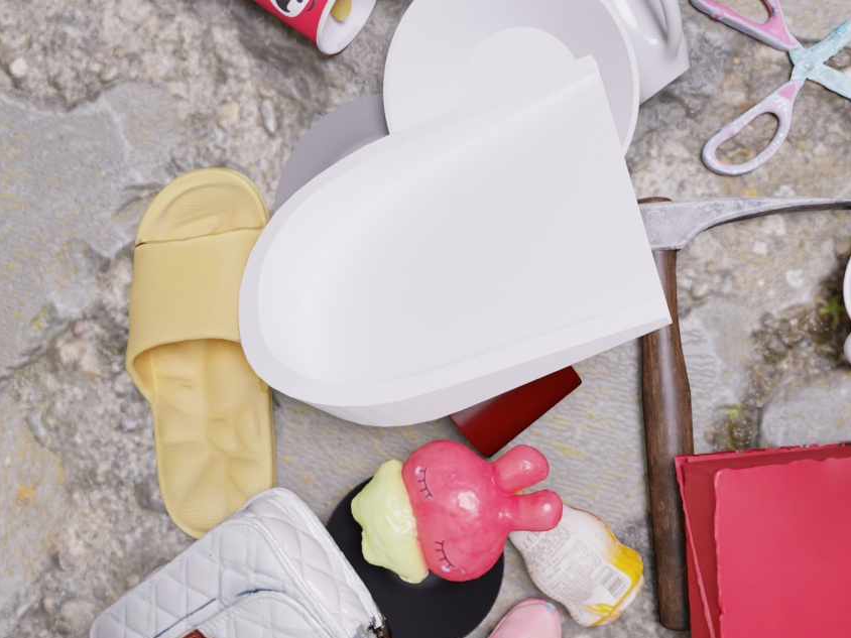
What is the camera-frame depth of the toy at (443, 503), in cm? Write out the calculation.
Opposite edges: (350, 511), (562, 511)
Actual size parallel to the image plane ≈ 13.5 cm
Size in the image = 562 − 350 = 212 px
Focal length ≈ 930 px
Depth = focal length × actual size ÷ size in the image = 930 × 13.5 ÷ 212 = 59.2 cm
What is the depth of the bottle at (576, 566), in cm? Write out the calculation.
Opposite edges: (514, 531), (613, 622)
Actual size parallel to the image plane ≈ 9.1 cm
Size in the image = √((613 − 514)² + (622 − 531)²) = 134 px
Depth = focal length × actual size ÷ size in the image = 930 × 9.1 ÷ 134 = 63.2 cm
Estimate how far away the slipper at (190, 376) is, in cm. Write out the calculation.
Opposite edges: (193, 170), (205, 534)
Actual size parallel to the image plane ≈ 25.1 cm
Size in the image = √((205 − 193)² + (534 − 170)²) = 364 px
Depth = focal length × actual size ÷ size in the image = 930 × 25.1 ÷ 364 = 64.1 cm
